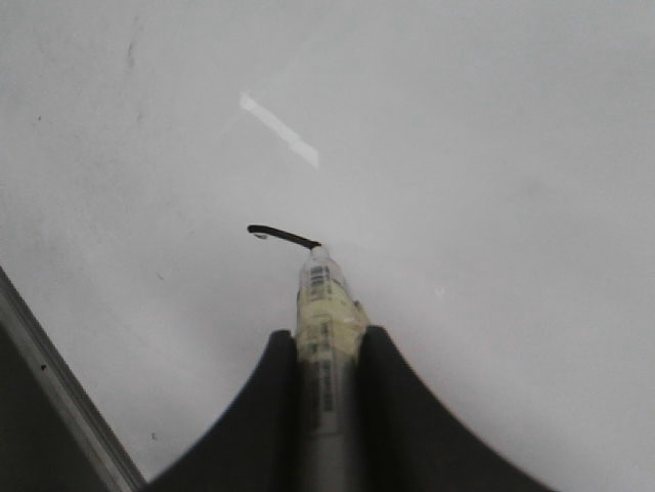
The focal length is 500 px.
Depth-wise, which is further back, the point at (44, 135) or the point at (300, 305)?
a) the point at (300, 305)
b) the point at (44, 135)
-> b
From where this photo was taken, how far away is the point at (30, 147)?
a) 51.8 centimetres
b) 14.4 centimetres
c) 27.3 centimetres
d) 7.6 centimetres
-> c
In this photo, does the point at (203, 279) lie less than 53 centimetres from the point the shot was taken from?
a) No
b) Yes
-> b
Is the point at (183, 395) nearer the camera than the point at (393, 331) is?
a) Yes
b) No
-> b
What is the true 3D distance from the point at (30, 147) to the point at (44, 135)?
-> 1.3 centimetres
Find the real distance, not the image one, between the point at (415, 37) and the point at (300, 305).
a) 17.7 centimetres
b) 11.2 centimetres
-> b
